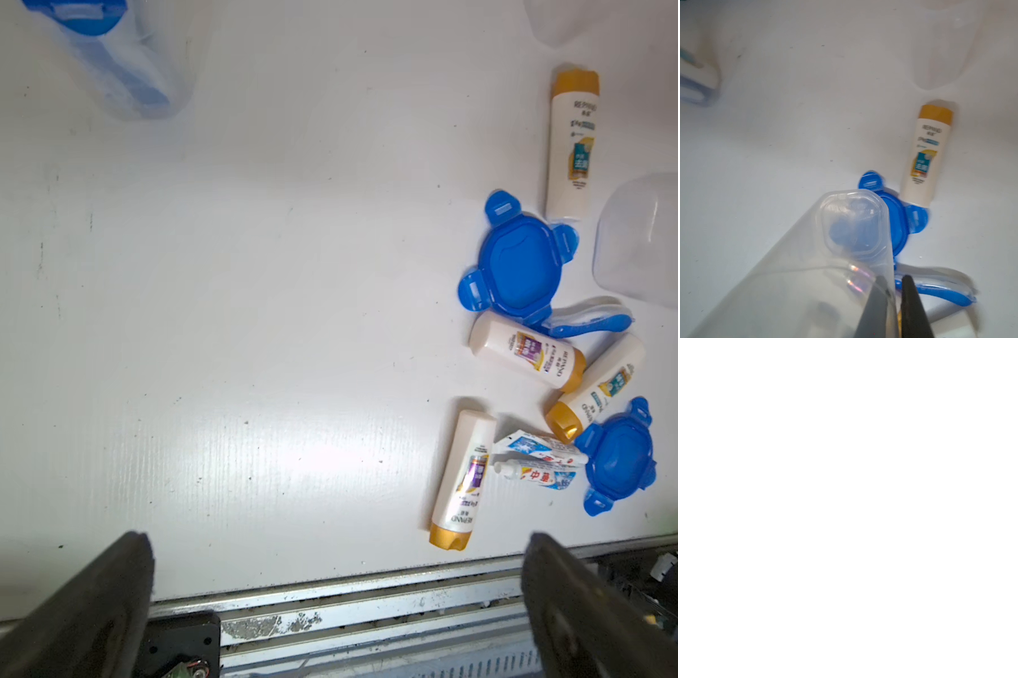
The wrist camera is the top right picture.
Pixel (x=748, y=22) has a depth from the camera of 0.360 m.
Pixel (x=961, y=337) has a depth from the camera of 0.230 m.
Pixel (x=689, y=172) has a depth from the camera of 0.368 m.
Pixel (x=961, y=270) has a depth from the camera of 0.239 m.
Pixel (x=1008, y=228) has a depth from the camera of 0.225 m.
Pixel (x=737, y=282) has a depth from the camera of 0.329 m.
